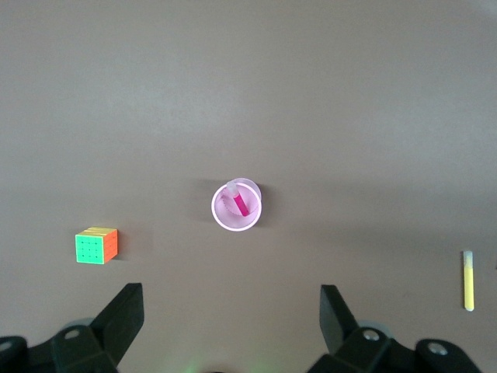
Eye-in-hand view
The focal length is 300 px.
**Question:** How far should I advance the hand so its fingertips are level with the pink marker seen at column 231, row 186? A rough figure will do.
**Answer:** 37 centimetres

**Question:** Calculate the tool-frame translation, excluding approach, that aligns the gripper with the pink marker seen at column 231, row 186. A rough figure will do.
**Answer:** left 2 centimetres; up 4 centimetres

